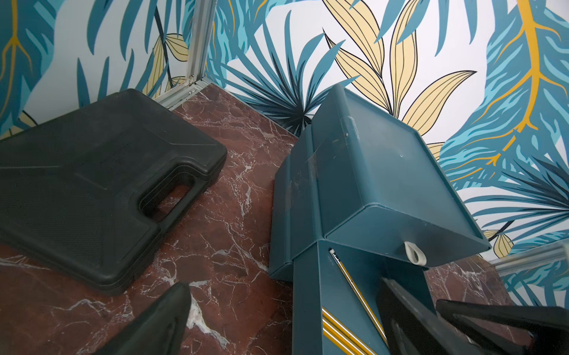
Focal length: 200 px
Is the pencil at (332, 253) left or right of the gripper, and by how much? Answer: Right: 0.073m
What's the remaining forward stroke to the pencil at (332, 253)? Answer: 0.155m
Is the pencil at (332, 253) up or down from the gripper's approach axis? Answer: Down
